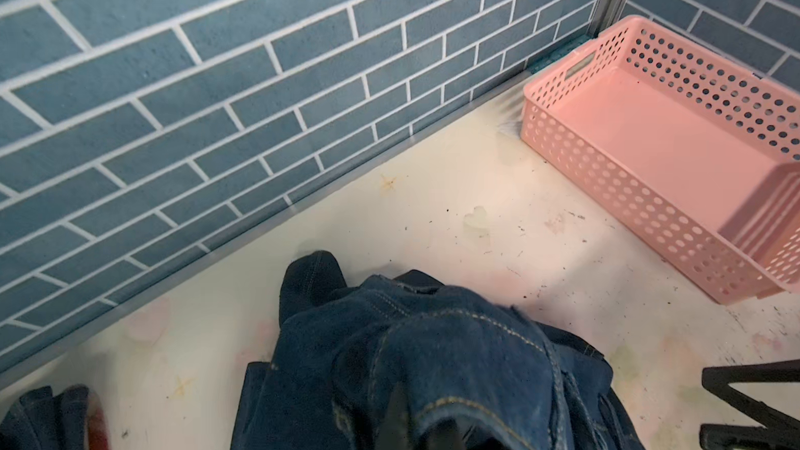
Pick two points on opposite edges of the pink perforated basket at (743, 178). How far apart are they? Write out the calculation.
Physical size ≈ 27.3 cm
Edge pixels: (637, 234), (750, 71)
Apparent size = √((750 − 637)² + (234 − 71)²) = 198 px
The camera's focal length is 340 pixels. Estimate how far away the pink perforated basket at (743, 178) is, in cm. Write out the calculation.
Distance from the camera = focal length × physical size / apparent size = 340 × 27.3 / 198 = 46.9 cm
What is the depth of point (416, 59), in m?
0.462
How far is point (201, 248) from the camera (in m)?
0.469
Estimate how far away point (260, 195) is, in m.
0.465
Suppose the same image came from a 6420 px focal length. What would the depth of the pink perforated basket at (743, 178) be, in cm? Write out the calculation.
Distance from the camera = focal length × physical size / apparent size = 6420 × 27.3 / 198 = 885.2 cm
